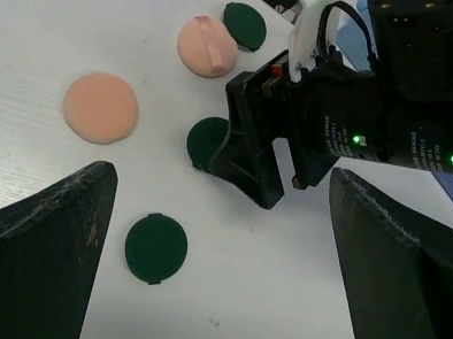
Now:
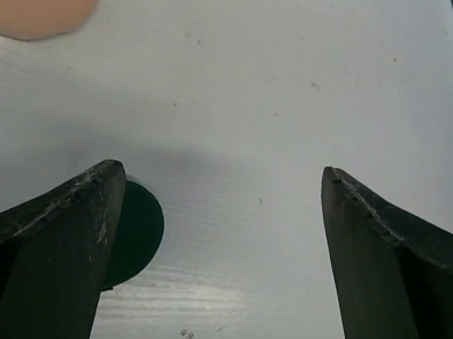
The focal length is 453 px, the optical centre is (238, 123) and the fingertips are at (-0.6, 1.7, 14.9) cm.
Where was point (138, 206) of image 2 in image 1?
[167, 231]
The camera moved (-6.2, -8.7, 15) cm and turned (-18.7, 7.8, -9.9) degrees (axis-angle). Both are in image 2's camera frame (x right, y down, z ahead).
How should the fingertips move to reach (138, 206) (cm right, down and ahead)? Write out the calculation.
In image 1: (167, 231)
Lens distortion: small
Corrected for the turn = (167, 231) rotated by (18.7, -7.8, 9.9) degrees = (99, 63)
Disparity in y = 63 − 206 = -143 px
Pixels from centre = 63 − 123 = -60 px
Depth = (focal length × move down − pixels from centre × move ahead) ÷ disparity = (453 × (-8.7) − (-60) × 15) ÷ (-143) = (-3941.1 − (-900)) ÷ (-143) = -3041.1 ÷ (-143) = 21.3 cm
Right of the camera = (x − centre x) × depth ÷ focal length = (138 − 238) × 21.3 ÷ 453 = -4.7 cm
Down from the camera = (y − centre y) × depth ÷ focal length = (206 − 123) × 21.3 ÷ 453 = 3.9 cm
Offset = (right, down, depth) − fingertips = (-4.7, 3.9, 21.3) − (-0.6, 1.7, 14.9) = (-4.1, 2.2, 6.4) cm
If I closed now, would that point be between the fingertips? no
